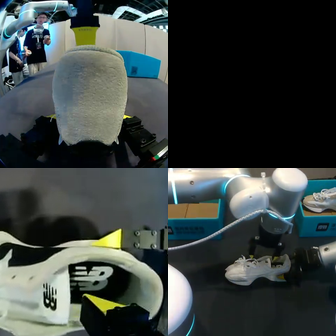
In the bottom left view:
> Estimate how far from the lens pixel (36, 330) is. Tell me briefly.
0.132 m.
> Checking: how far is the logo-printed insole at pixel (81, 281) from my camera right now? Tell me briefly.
Around 0.196 m.
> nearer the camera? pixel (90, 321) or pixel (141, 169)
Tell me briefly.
Pixel (90, 321).
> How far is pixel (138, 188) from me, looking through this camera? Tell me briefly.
Pixel (138, 188) sits about 0.245 m away.
